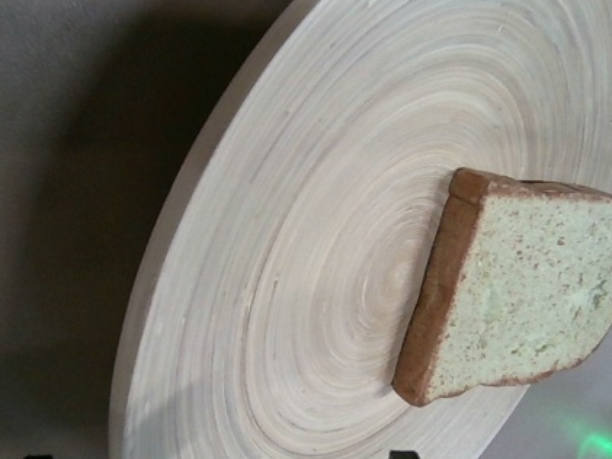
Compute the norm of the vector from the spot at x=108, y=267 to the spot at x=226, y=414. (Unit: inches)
That's roughly 2.7 in.
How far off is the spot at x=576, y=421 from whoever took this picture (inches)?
Depth: 27.2 in.
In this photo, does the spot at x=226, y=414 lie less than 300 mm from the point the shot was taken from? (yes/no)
yes
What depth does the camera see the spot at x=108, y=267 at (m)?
It's 0.163 m away.
